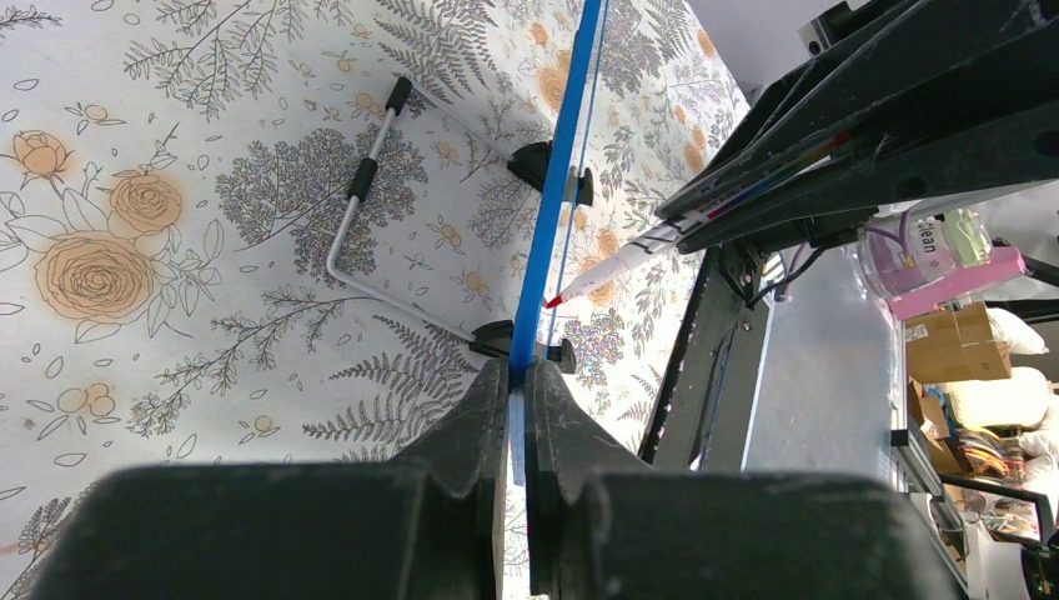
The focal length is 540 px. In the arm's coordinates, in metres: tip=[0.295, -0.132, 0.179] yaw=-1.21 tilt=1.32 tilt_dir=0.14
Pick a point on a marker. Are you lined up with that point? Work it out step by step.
Marker: pixel (660, 238)
Going straight down, the gripper lands at: (314, 433)
Gap right in the picture ≈ 0.065 m
Gap up in the picture ≈ 0.063 m
Picture right, in the arm's axes = (cos(yaw), sin(yaw)) = (cos(-1.21), sin(-1.21)) = (0.353, -0.936)
Picture up, in the arm's axes = (-sin(yaw), cos(yaw)) = (0.936, 0.353)
Move = gap right × picture right + gap up × picture up = 0.065 × (0.353, -0.936) + 0.063 × (0.936, 0.353) = (0.082, -0.039) m
Target = tip + move = (0.295, -0.132) + (0.082, -0.039) = (0.377, -0.171) m
Distance to move = √(0.082² + (-0.039)²) = 0.091 m
Lined up (within 0.02 m)? 0.091 ≥ 0.02, so no
